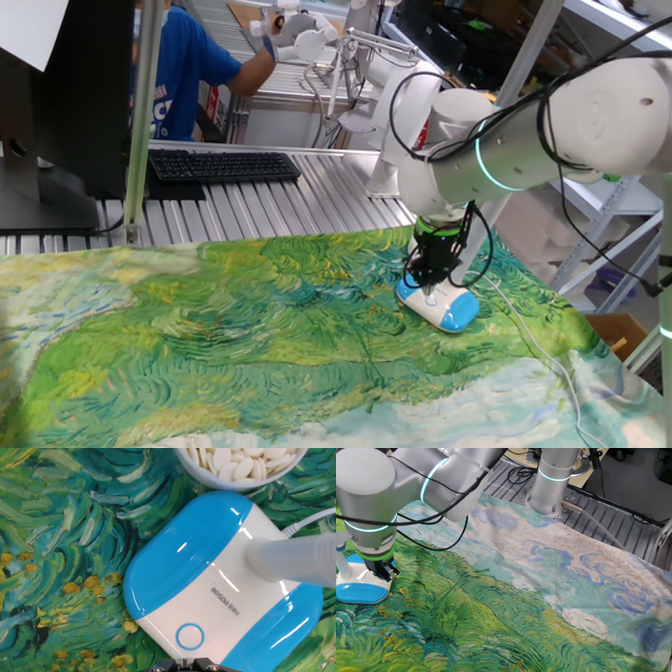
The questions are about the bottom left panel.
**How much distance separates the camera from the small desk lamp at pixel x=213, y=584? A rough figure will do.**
30 centimetres

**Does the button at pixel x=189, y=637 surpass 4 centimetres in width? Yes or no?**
no

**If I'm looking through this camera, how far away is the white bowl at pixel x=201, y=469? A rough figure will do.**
27 centimetres

